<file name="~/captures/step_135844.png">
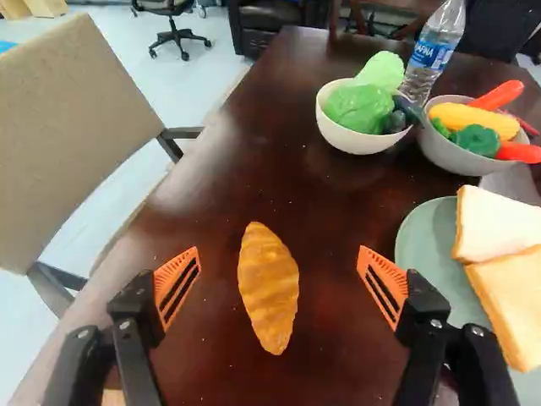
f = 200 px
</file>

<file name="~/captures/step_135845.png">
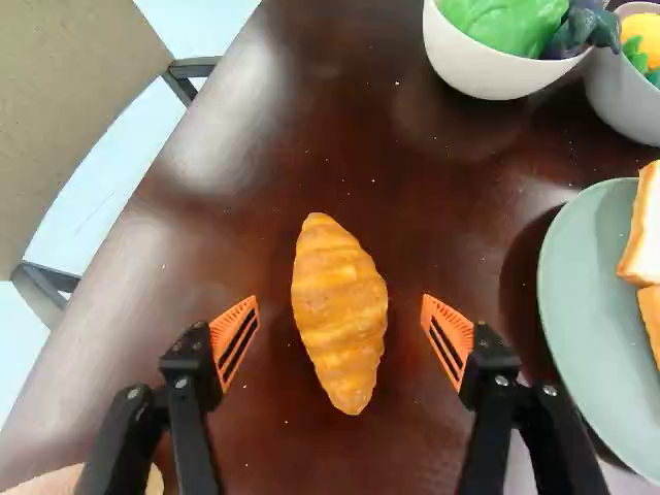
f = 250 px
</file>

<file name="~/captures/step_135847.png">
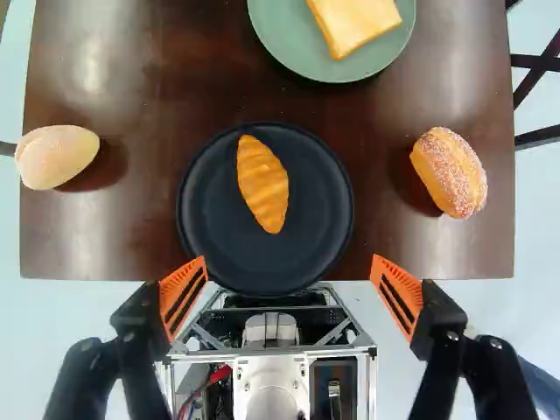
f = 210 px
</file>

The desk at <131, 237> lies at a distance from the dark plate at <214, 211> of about 13.2 centimetres.
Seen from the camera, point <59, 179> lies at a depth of 26.8 centimetres.
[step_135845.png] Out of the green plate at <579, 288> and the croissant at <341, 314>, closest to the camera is the croissant.
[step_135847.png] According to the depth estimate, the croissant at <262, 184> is 27.5 centimetres from the camera.
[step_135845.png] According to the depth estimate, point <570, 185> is 23.7 centimetres from the camera.
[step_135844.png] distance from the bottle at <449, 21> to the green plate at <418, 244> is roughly 36.1 centimetres
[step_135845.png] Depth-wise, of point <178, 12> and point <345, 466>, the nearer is point <345, 466>.
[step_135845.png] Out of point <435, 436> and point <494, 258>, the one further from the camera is point <494, 258>.
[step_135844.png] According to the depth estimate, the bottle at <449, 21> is 30.7 centimetres from the camera.
